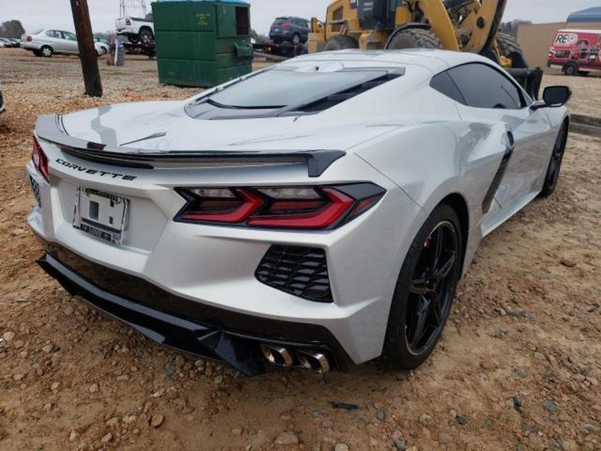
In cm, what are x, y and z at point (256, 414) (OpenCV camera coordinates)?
(-18, 77, 202)

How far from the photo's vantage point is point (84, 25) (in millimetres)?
9102

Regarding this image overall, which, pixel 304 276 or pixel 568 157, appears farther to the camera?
pixel 568 157

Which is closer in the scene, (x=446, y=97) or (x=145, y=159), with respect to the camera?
(x=145, y=159)

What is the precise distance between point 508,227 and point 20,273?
3546 millimetres

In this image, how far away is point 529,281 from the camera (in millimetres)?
3119

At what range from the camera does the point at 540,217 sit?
4.21 m

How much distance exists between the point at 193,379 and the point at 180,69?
37.5 feet

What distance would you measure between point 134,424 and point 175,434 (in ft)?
0.59

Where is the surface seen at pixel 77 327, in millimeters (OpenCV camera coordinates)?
(-1154, 528, 2570)

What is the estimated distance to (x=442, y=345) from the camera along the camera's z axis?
247cm

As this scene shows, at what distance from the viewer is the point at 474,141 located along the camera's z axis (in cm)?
245

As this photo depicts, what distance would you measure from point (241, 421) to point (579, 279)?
2353 millimetres

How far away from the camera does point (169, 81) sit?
501 inches

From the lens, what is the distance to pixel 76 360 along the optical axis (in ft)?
7.63

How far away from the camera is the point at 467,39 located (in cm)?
866

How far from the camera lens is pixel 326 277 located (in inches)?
63.0

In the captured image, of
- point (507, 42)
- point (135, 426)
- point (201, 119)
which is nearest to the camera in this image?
point (135, 426)

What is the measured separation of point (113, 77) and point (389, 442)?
1477 centimetres

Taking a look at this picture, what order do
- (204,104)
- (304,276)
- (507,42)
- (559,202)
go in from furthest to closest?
(507,42)
(559,202)
(204,104)
(304,276)

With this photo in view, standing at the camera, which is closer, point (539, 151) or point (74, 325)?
point (74, 325)

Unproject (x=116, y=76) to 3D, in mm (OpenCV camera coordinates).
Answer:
(-5625, -4560, 15148)

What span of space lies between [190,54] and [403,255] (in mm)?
11567
